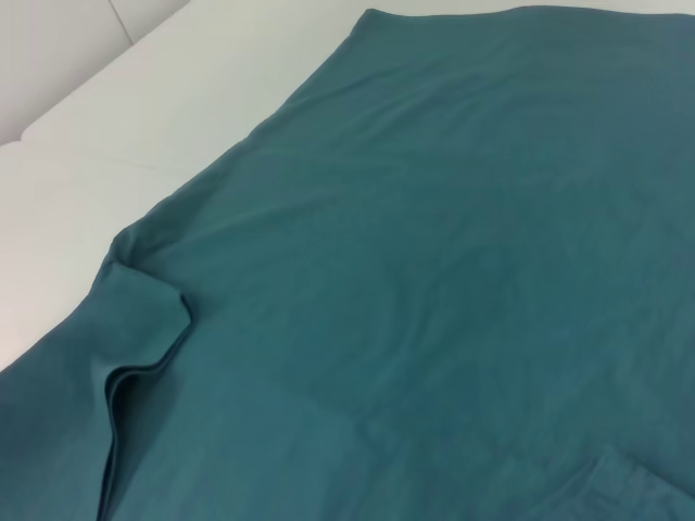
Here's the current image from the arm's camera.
Tell me the distance from the viewpoint to point 635,38. Use a full sentence. Answer: The camera is separated from point 635,38 by 57.4cm.
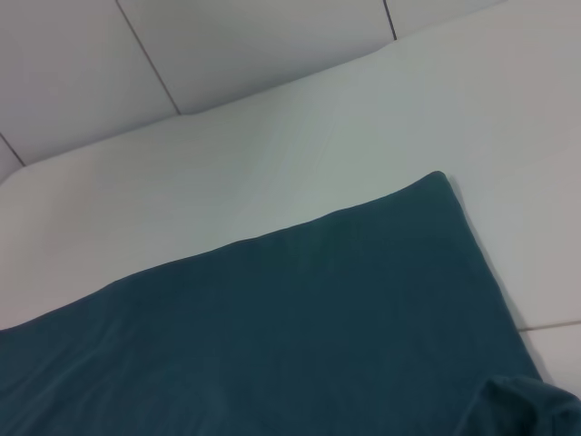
Tell me the distance from the viewpoint to point 419,164. Use a full sentence. Answer: The camera is separated from point 419,164 by 55.4cm.
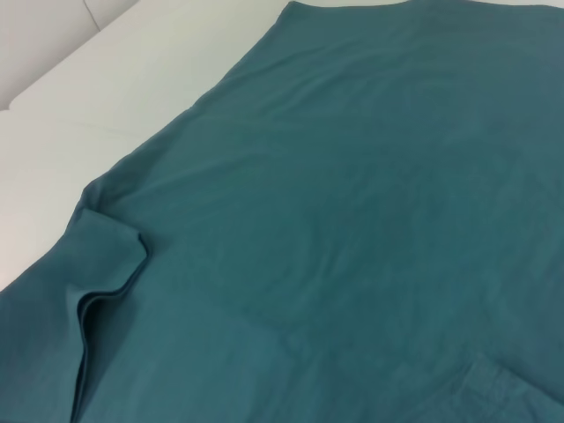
Tell me the distance from the viewpoint to point 147,322. Use a full sentence. Answer: The camera is separated from point 147,322 by 41.5cm.
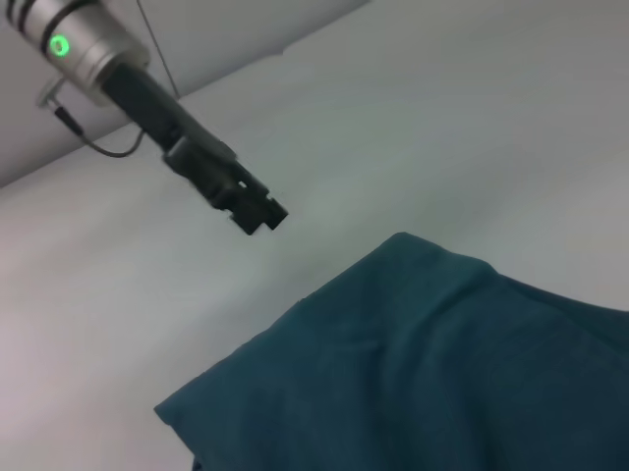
Tell me the distance from the viewpoint to point 179,371. Use a full sentence. Answer: The camera is separated from point 179,371 by 45.9cm.
